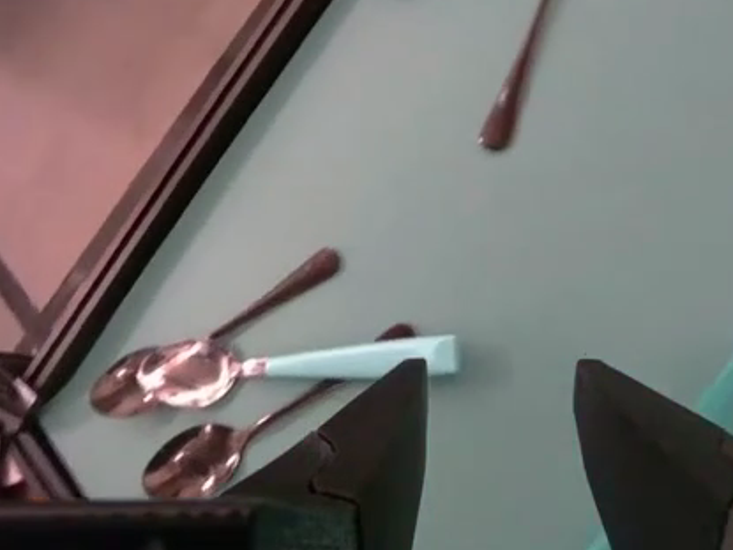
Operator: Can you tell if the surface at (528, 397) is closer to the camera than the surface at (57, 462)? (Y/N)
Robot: Y
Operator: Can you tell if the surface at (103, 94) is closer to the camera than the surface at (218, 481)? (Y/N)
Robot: N
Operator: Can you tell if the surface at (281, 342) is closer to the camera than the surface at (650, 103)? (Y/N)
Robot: N
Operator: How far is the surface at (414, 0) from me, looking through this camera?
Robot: 34.1 cm
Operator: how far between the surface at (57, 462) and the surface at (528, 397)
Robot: 29.8 cm
